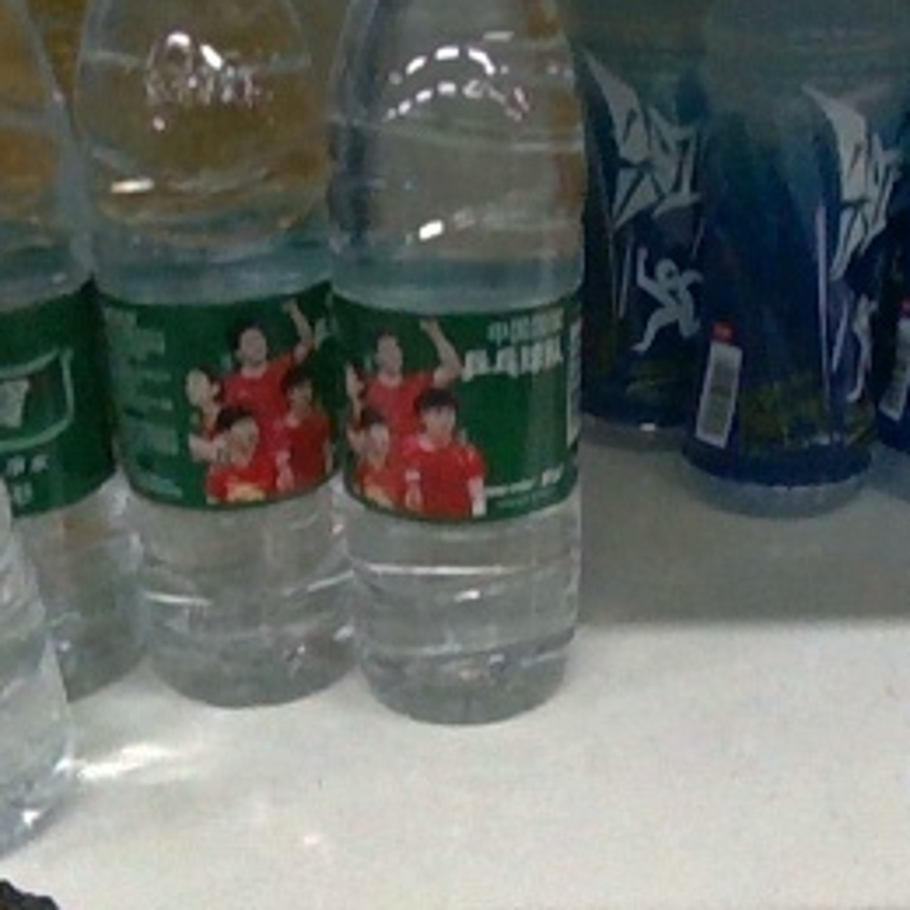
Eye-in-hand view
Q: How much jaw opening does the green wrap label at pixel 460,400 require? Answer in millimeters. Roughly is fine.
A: Width-wise, the green wrap label at pixel 460,400 comes in at 57 millimetres.
